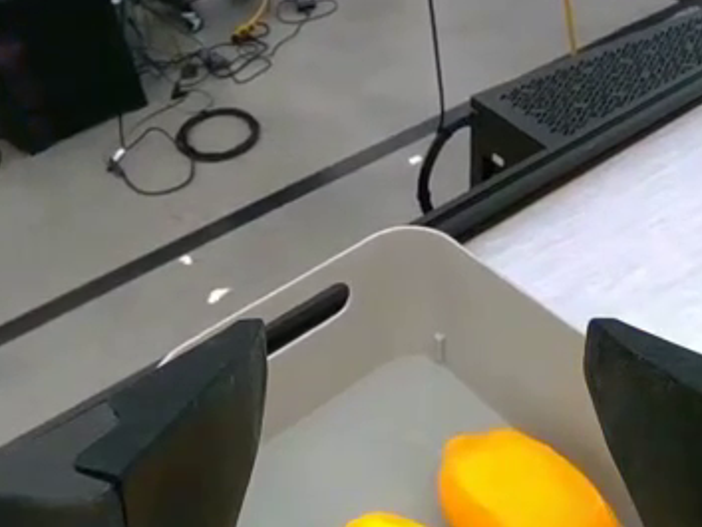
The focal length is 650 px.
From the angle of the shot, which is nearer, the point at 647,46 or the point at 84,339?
the point at 647,46

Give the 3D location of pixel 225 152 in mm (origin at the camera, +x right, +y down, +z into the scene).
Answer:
(-404, -362, 2094)

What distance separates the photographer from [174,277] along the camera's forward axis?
1692mm

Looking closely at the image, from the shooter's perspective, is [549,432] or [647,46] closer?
[549,432]

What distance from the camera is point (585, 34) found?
2.418m

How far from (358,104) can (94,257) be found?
100.1 cm

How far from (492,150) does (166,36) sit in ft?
6.993

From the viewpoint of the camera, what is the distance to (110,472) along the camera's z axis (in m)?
0.060

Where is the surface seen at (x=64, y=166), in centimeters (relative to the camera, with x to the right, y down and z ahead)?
(-94.5, -32.3, 214.1)

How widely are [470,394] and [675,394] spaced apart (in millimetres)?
239

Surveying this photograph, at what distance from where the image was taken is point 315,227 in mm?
1766

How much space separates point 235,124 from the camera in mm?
2212

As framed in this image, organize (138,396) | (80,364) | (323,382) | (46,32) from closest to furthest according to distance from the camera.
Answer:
(138,396) < (323,382) < (80,364) < (46,32)

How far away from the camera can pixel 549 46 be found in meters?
2.363

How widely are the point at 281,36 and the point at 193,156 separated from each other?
87.0 cm

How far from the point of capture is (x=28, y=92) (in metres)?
2.106

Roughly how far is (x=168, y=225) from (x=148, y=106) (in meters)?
0.738

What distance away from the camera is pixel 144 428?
0.068m

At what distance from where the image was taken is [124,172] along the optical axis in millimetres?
2072

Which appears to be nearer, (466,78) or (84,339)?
(84,339)

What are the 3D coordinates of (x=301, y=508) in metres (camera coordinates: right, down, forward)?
(-0.021, 0.107, 0.284)

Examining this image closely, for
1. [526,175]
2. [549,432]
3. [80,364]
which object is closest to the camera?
[549,432]

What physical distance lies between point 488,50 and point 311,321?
233.3 cm
